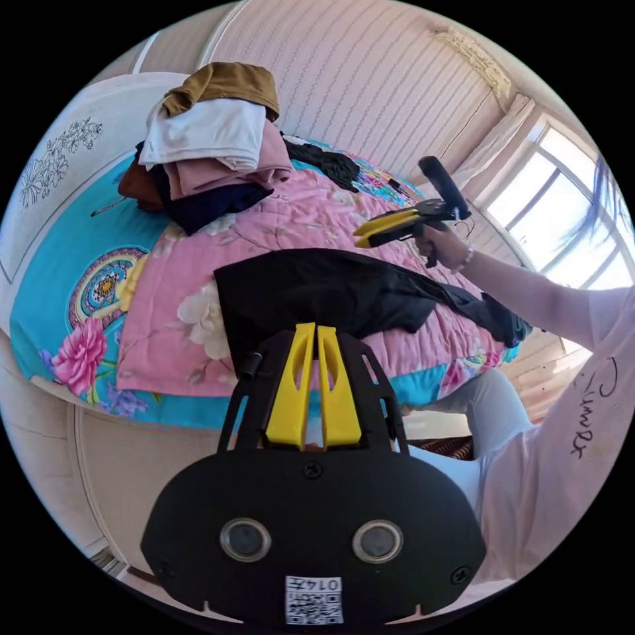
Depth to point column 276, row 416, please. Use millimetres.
approximately 66 millimetres
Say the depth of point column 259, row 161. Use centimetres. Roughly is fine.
approximately 28 centimetres
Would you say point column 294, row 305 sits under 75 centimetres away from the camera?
yes
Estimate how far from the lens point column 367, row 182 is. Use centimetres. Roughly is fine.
approximately 104 centimetres
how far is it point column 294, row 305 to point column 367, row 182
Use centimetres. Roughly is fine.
approximately 123 centimetres
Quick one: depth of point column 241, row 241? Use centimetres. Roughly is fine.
approximately 37 centimetres
